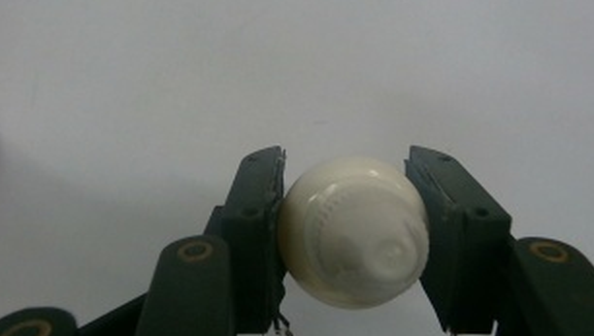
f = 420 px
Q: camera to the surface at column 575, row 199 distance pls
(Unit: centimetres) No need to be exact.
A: 17 cm
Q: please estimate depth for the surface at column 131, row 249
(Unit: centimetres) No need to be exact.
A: 17 cm
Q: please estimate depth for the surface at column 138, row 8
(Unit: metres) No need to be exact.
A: 0.18 m
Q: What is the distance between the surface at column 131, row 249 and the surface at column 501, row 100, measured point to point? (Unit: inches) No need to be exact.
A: 7 in
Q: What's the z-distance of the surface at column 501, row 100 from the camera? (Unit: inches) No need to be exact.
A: 7 in
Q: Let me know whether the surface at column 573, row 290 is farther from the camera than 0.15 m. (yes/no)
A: no
